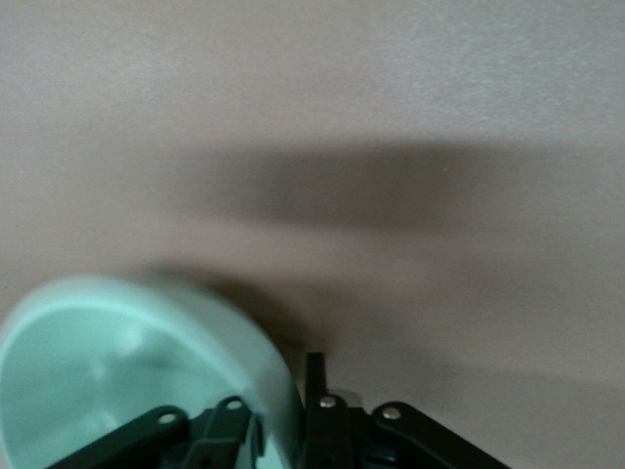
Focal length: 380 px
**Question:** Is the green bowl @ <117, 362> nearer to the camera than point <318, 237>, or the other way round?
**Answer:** Point <318, 237>

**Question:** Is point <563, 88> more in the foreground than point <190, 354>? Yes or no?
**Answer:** Yes

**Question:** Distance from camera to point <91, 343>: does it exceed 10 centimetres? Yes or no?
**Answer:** Yes

